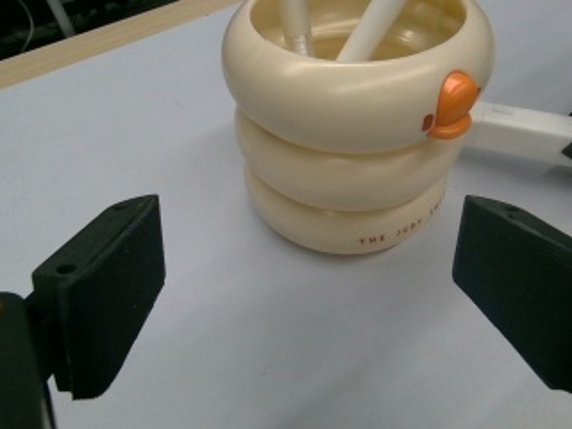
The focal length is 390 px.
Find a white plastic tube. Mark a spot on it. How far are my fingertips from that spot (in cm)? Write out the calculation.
Where the fingertips would meet: pixel (319, 237), depth ≈ 11.2 cm
White plastic tube: pixel (372, 24), depth ≈ 15.7 cm
Forward = object depth - fingertip depth = 15.7 - 11.2 = 4.5 cm
Right of the fingertips ≈ 2.6 cm
Down from the fingertips ≈ -8.4 cm
Straight-line distance = √(forward² + right² + down²) = √(4.5² + 2.6² + (-8.4)²) = 9.9 cm
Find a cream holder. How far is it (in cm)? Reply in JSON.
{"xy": [338, 120], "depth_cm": 12.2}
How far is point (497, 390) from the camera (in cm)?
14.8
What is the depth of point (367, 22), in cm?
15.8
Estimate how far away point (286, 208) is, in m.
0.172
